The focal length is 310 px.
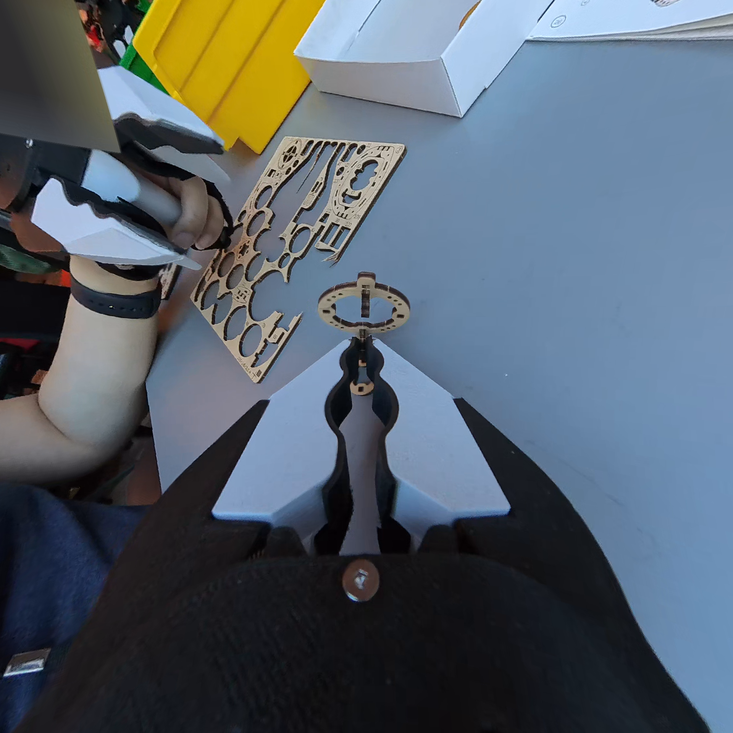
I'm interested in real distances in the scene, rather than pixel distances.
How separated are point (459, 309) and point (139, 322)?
0.30 metres

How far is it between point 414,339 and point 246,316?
15.4 cm

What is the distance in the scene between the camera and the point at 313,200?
0.23m

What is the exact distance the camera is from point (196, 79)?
25.3 centimetres

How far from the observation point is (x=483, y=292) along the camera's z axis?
0.457 feet

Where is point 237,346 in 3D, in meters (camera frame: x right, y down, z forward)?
(-0.099, -0.015, 0.235)

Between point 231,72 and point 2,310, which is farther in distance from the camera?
point 2,310

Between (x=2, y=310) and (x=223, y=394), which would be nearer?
(x=223, y=394)

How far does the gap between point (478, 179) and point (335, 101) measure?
186 mm

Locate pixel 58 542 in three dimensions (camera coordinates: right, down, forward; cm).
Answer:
(-21.7, 12.4, 21.7)

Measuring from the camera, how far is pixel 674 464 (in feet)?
0.30

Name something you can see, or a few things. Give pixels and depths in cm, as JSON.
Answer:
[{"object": "yellow bin", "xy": [222, 71], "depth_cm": 25.8}, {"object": "counter", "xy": [555, 317], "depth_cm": 12.0}, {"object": "punched part sheet", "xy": [293, 254], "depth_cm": 22.6}]

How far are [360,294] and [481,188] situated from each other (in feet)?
0.30

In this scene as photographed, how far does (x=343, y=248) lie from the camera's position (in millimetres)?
200

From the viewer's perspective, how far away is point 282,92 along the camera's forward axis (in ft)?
0.96

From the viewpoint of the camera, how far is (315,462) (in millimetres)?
75

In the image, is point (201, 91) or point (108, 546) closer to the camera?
point (108, 546)

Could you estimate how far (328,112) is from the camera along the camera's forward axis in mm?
263
